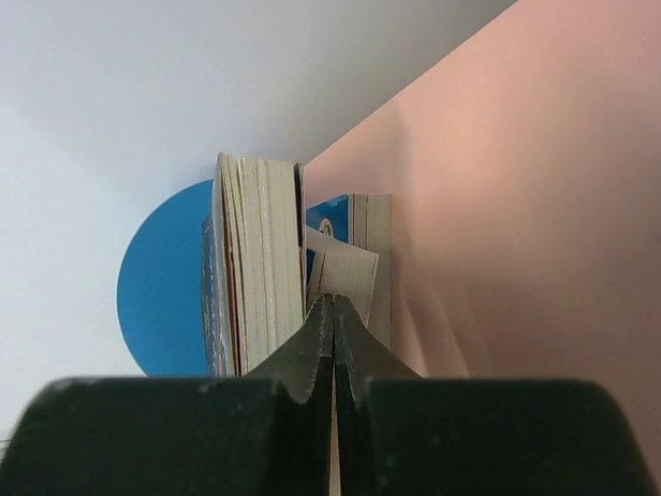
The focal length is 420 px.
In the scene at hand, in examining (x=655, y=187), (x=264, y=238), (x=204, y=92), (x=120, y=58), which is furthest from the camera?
(x=204, y=92)

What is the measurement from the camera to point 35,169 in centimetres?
33.6

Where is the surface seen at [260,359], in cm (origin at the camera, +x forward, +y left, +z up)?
(13.8, 2.3, -3.6)

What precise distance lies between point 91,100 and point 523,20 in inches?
11.60

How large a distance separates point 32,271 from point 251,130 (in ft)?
0.91

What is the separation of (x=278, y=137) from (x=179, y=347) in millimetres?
184

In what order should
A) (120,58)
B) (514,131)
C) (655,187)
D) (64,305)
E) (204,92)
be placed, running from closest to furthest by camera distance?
(655,187) → (514,131) → (120,58) → (204,92) → (64,305)

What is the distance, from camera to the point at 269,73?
301 millimetres

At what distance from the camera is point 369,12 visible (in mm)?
281

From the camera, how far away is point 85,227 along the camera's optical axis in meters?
0.39

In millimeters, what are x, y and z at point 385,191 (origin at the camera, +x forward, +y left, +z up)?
(183, -24, 24)

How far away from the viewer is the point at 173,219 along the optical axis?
31.7 centimetres

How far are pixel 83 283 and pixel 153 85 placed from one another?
10.06 inches

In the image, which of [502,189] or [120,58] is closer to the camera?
[502,189]

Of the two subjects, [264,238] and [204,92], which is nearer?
[264,238]

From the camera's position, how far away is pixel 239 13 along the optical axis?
267mm

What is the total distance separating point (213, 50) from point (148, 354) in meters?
0.23

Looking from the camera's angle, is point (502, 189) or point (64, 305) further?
point (64, 305)

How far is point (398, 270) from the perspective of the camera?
6.72 inches

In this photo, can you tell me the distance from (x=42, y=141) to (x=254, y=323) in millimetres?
285

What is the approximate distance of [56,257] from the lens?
0.41 metres

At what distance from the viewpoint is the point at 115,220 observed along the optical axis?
0.39 metres

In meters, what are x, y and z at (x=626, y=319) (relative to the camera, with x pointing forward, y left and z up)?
(0.081, -0.059, -0.014)
